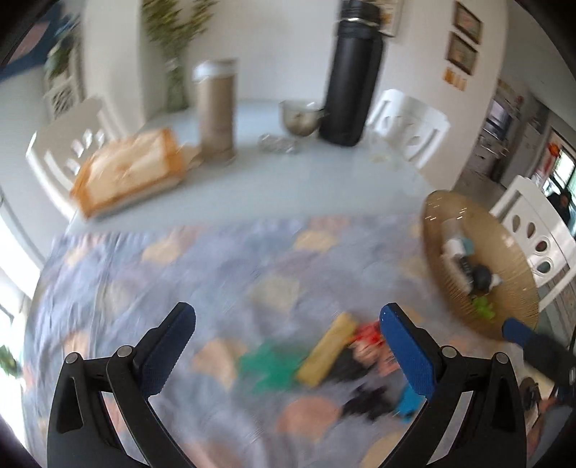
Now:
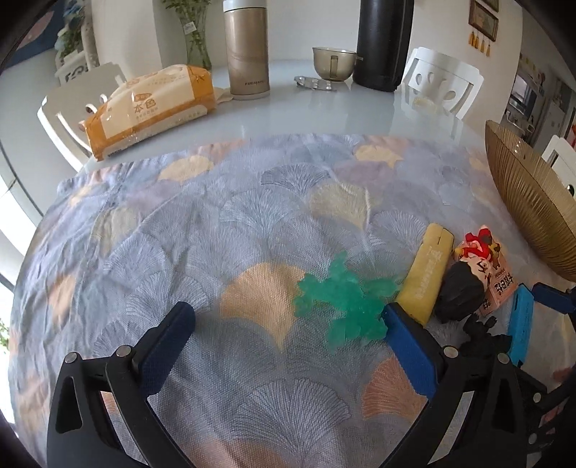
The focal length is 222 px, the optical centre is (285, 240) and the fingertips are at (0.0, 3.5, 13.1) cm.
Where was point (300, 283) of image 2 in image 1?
[240, 356]
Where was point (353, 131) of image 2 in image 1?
[306, 204]
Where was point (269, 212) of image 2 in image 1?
[223, 300]
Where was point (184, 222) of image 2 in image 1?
[166, 305]
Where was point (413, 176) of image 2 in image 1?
[342, 261]
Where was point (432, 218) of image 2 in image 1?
[348, 303]
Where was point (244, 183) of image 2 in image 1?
[207, 274]
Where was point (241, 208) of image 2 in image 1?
[205, 296]
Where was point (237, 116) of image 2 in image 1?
[205, 188]
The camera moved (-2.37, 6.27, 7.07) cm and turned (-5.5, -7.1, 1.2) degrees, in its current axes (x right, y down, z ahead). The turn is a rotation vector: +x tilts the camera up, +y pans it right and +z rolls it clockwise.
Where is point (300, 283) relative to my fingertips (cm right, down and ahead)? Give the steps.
Same point in image 1: (240, 356)
Lens distortion: too large to triangulate
Estimated depth ≈ 11.7 cm
Right of the camera = (x - centre x) × depth / focal length = (300 - 285) × 11.7 / 222 = 0.8 cm
Down from the camera = (y - centre y) × depth / focal length = (283 - 240) × 11.7 / 222 = 2.3 cm
Offset = (right, down, depth) - fingertips = (0.8, 2.3, 11.7) - (0.0, 3.5, 13.1) = (0.8, -1.2, -1.4) cm
Would closing now pinch that exact spot? maybe
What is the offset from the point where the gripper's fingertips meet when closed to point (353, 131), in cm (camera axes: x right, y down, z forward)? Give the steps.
Same point in image 1: (306, 204)
Lens distortion: too large to triangulate
Estimated depth ≈ 23.9 cm
Right of the camera ≈ 8.4 cm
Down from the camera ≈ -13.4 cm
Offset = (right, down, depth) - fingertips = (8.4, -13.4, 23.9) - (0.0, 3.5, 13.1) = (8.4, -16.9, 10.8) cm
Would closing now pinch that exact spot? no
